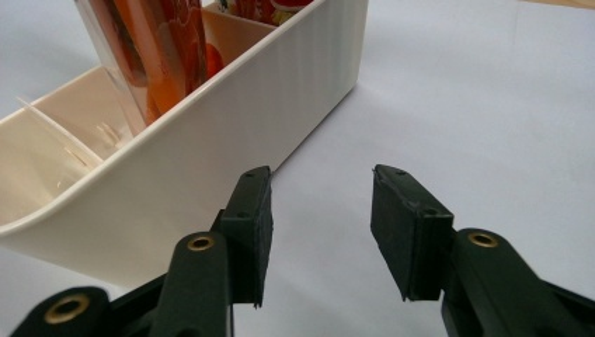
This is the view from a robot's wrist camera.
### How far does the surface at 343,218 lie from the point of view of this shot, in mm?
I'd estimate 173 mm.

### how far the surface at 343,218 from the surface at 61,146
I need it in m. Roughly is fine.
Close to 0.19 m.

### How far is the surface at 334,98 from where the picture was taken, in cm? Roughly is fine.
I'd say 21 cm.

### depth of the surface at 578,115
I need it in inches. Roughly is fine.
Depth: 8 in.

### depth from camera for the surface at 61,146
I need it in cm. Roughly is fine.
Maybe 20 cm.

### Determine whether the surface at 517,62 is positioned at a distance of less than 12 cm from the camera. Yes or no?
No.

